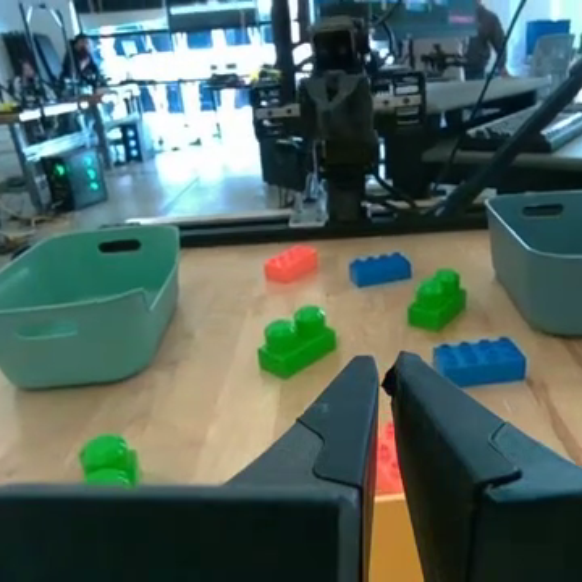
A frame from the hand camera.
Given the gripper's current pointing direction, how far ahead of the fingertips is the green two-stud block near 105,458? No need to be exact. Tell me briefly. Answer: Something like 147 mm.
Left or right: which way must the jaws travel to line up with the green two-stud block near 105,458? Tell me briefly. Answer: Hmm, left.
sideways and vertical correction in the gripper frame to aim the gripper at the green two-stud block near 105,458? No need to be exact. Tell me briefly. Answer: Go 139 mm to the left and 130 mm down.
